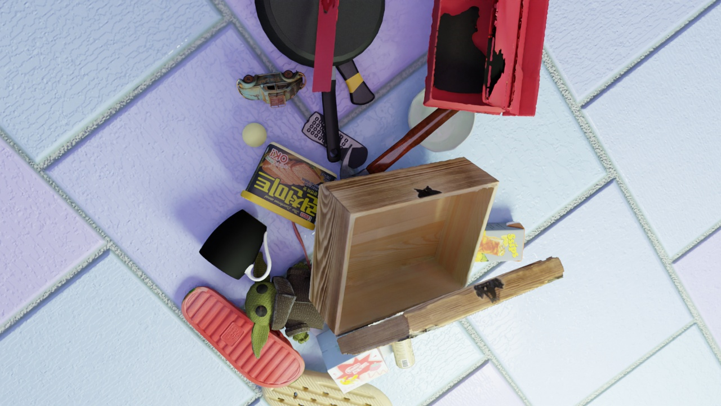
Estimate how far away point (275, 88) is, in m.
0.81
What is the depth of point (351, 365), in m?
0.88
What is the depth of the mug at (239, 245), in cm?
87.3
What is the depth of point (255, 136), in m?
0.84
